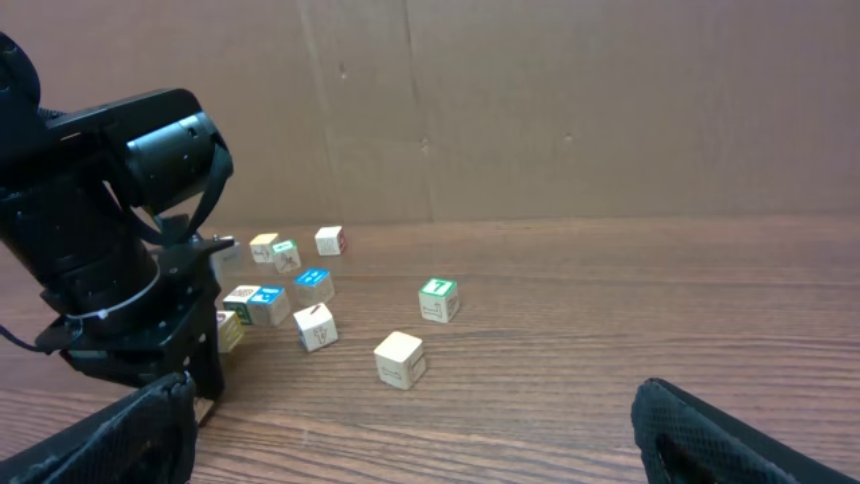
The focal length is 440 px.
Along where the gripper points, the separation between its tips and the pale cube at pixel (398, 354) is two hundred five millimetres.
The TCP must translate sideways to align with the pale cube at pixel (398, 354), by twenty-three millimetres to the left.
